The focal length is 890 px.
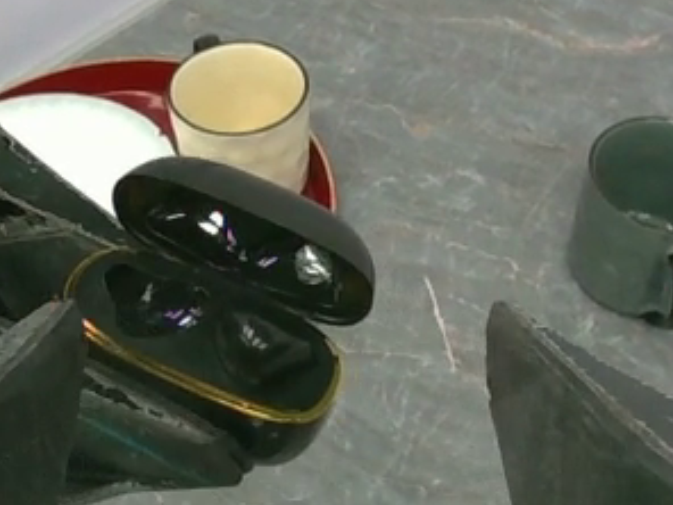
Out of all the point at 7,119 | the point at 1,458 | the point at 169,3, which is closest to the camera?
the point at 1,458

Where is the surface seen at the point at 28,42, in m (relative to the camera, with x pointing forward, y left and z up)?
(0.755, 0.269, 0.184)

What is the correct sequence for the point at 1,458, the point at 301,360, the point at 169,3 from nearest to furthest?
the point at 1,458
the point at 301,360
the point at 169,3

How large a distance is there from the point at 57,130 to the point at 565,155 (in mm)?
353

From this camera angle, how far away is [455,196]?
60.7 cm

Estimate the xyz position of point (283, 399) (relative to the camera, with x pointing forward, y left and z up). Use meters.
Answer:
(0.158, 0.009, -0.026)

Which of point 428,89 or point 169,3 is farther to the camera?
point 169,3

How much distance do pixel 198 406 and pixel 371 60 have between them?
57.0 cm

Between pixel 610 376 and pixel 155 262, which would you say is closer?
pixel 610 376

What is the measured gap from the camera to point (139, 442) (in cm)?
16.2

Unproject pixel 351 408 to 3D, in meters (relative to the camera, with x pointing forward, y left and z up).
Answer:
(0.509, -0.008, -0.087)

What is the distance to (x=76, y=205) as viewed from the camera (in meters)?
0.190

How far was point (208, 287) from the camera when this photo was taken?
16.7cm

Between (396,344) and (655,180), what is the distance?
0.613 feet

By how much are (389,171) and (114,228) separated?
44.9 centimetres

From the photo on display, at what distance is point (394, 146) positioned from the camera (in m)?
0.637

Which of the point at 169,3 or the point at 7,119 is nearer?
the point at 7,119

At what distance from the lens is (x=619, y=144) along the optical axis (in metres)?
0.527

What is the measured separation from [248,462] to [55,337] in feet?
0.165

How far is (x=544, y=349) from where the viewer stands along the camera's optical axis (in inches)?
4.77

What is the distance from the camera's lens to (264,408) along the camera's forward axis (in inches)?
6.15

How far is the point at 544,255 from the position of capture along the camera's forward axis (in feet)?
1.889

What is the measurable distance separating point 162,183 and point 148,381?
0.036m
